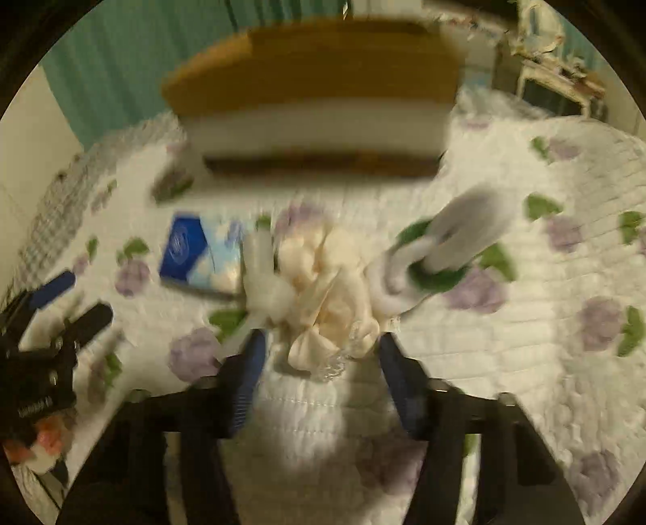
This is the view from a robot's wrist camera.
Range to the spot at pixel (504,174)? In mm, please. 172
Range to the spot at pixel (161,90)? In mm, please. 124
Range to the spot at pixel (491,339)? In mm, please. 119
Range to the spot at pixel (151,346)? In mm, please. 145
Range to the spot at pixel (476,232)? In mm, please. 93
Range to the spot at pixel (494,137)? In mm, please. 191
